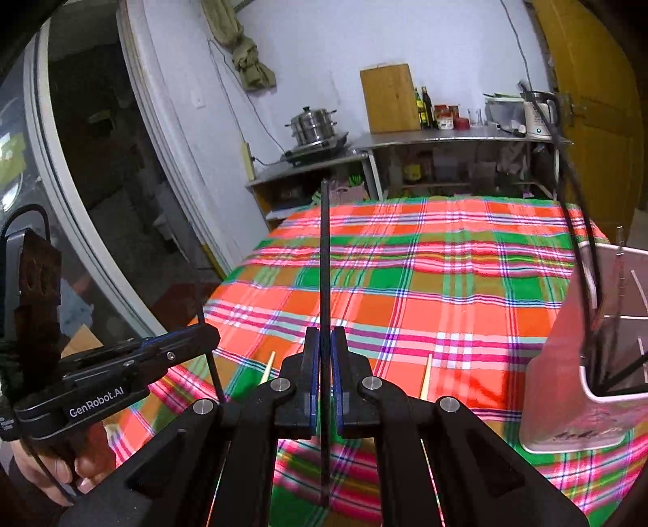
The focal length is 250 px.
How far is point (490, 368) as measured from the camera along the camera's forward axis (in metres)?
0.187

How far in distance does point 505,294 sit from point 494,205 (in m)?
0.267

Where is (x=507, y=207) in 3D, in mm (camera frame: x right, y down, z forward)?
(375, -130, 389)

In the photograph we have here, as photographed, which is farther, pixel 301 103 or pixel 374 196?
pixel 301 103

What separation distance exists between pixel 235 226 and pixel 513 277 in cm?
136.5

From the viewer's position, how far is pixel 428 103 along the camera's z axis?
1.111 metres

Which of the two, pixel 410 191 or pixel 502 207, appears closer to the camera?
pixel 502 207

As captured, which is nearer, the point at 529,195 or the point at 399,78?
the point at 529,195

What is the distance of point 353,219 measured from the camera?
1.724ft

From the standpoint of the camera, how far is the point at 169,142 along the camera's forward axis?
3.147ft

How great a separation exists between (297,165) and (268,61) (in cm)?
88.8

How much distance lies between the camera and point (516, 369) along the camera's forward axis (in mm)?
173

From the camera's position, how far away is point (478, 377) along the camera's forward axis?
18.6 centimetres

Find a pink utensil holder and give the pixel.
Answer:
(559, 365)

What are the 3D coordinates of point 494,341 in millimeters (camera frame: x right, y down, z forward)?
(179, 72, 206)

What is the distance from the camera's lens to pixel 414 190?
1430 millimetres

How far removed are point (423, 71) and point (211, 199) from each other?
4.698 ft

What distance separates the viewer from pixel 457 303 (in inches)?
10.26
